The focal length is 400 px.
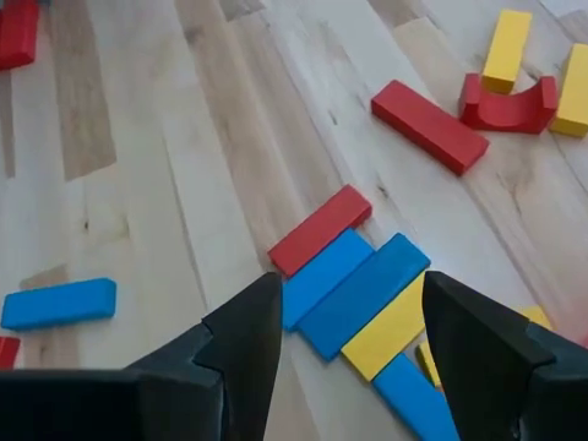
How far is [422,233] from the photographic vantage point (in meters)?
0.273

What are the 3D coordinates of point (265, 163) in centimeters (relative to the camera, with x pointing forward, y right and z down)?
(31.8, -2.2, -4.5)

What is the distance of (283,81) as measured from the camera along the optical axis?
0.351m

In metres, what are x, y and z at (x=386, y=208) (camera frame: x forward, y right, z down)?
(0.285, 0.067, -0.008)

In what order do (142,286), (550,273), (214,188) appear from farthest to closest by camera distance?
(214,188) → (142,286) → (550,273)

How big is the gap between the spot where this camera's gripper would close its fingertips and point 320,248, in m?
0.157

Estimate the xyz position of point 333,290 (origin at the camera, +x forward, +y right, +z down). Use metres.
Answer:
(0.252, 0.026, 0.045)

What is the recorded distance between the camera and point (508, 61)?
30.1cm

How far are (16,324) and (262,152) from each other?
0.212 m

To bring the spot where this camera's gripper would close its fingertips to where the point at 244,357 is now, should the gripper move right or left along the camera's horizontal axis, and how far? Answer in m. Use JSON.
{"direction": "left", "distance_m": 0.025}

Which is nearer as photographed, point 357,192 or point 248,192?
point 357,192

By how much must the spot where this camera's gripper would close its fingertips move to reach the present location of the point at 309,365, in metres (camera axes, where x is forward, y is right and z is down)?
(0.141, -0.006, 0.072)

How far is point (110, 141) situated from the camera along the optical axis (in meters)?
0.354

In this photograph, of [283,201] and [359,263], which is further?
[283,201]

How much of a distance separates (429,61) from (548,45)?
98mm

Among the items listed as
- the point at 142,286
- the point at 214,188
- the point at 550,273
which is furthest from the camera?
the point at 214,188

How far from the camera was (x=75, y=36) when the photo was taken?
1.386 ft

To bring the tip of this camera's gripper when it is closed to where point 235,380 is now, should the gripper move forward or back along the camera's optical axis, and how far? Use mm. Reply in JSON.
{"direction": "back", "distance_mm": 42}

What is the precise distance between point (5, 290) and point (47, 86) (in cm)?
20.4

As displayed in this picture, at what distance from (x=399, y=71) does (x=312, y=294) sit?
20.6 centimetres

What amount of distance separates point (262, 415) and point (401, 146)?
257mm

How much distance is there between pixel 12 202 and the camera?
1.124ft

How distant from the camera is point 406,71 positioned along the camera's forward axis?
33.3cm

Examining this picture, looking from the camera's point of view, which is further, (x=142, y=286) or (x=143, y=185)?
(x=143, y=185)

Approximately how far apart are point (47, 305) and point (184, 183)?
5.05 inches

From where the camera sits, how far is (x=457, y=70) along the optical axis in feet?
1.066

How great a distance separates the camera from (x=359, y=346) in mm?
235
